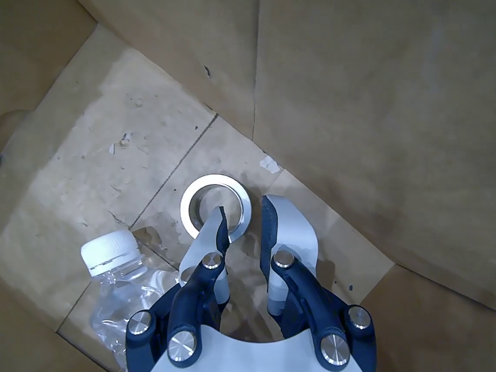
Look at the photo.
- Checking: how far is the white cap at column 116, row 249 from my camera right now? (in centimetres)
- 12.6 cm
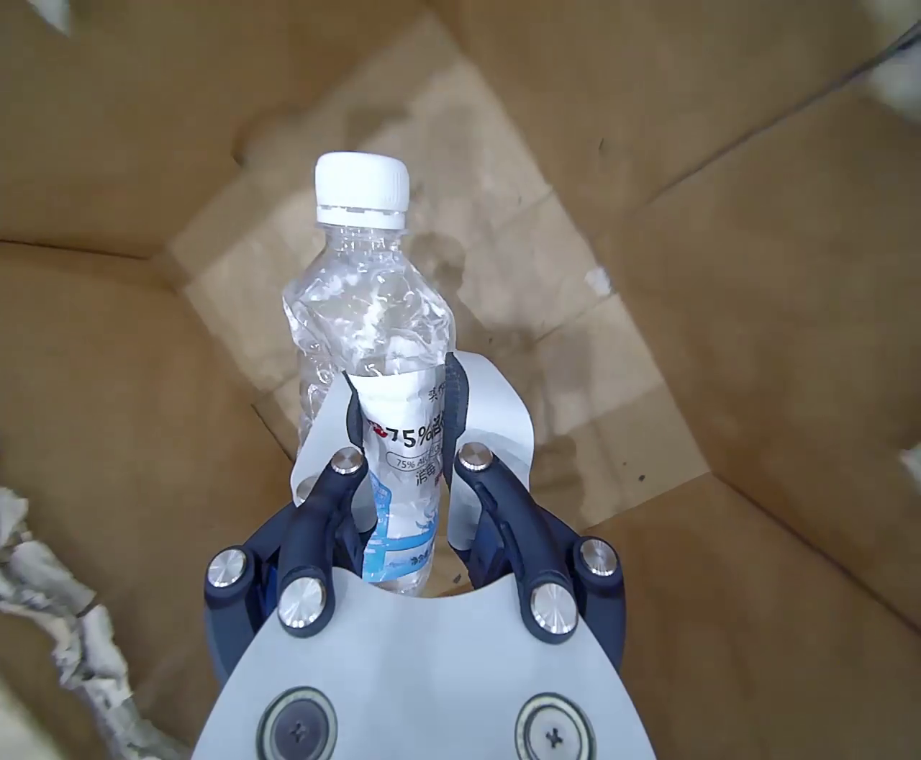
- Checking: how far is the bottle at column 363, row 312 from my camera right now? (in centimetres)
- 10.6 cm
